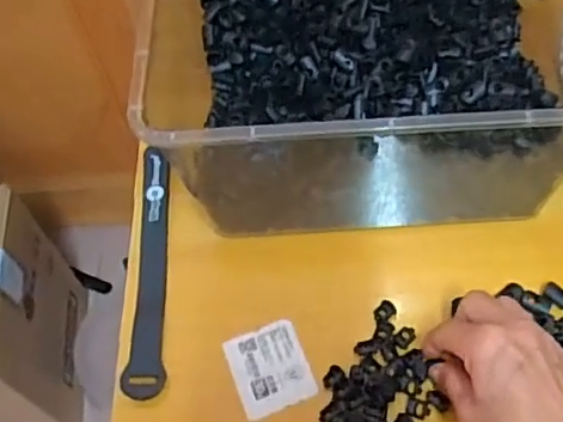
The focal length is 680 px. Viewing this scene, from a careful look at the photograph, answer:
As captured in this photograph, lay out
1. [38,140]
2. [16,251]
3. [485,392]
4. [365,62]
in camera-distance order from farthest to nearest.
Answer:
[38,140]
[16,251]
[365,62]
[485,392]

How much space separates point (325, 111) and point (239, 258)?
13.6 cm

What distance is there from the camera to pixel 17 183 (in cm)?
98.1

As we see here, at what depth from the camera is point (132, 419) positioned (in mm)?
443

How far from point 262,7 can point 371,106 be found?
0.422ft

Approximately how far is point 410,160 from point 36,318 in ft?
1.85

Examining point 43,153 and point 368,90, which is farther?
point 43,153

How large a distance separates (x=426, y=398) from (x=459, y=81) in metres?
0.24

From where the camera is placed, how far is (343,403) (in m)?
0.43

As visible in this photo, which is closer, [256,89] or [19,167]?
[256,89]

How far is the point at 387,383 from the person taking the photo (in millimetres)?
437

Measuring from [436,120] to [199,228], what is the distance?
0.23 metres

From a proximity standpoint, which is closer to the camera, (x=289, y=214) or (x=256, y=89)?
(x=289, y=214)

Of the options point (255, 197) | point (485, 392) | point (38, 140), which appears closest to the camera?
point (485, 392)

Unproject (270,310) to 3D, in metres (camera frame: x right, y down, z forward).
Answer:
(-0.007, 0.080, 0.553)

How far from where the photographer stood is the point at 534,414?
343 mm

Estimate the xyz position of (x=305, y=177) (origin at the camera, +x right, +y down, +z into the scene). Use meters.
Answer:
(0.018, -0.023, 0.473)

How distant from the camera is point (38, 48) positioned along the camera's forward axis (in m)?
0.83

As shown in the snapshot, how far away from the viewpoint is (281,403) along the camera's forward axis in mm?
443

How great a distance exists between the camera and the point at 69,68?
859 millimetres

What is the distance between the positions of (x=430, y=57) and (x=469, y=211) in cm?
12.8

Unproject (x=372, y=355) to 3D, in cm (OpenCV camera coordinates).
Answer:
(6.2, 9.7, 45.1)

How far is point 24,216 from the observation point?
0.88 metres
